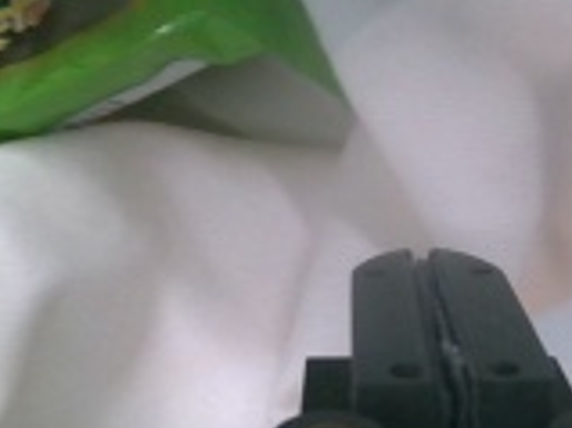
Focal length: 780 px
What's the range from the camera to the surface at (1,203) in centimetres?
Answer: The camera's distance to the surface at (1,203) comes out to 15.0 centimeters.
Could you estimate how far the surface at (199,206) is from the camera in centimetres?
Answer: In this image, the depth of the surface at (199,206) is roughly 17.4 centimeters.
In this picture, how far from the camera is the surface at (62,127) in centimetres?
Answer: Measured from the camera, the surface at (62,127) is 16.2 centimeters away.
Give the depth of the surface at (494,390) relative to the camera. [centimetres]
Answer: Along the camera's viewing axis, the surface at (494,390) is 7.4 centimeters out.
For the surface at (433,303) and the surface at (253,318), which is farther from the camera?
Answer: Comparing how far the surface at (433,303) and the surface at (253,318) are from the camera, the farther is the surface at (253,318).
